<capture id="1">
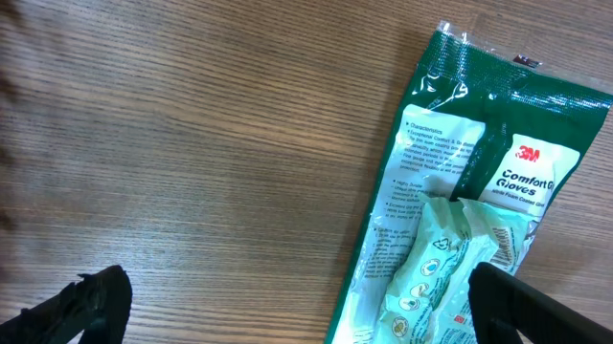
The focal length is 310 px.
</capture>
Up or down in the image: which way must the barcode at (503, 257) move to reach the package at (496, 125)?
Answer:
up
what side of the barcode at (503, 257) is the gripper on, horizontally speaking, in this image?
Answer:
left
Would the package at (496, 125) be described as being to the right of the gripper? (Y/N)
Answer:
Y
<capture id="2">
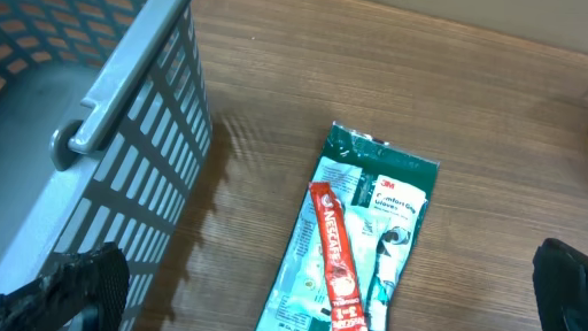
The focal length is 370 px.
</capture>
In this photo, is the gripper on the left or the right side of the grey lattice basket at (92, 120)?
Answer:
right
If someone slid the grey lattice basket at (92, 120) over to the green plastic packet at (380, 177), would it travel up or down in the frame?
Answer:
down
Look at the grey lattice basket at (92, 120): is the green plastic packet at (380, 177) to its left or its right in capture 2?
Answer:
right
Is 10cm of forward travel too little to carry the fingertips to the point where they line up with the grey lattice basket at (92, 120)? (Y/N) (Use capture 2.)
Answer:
N
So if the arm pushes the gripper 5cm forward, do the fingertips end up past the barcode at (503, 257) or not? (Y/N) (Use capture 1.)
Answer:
N
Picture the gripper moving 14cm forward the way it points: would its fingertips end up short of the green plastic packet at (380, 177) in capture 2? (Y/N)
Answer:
Y
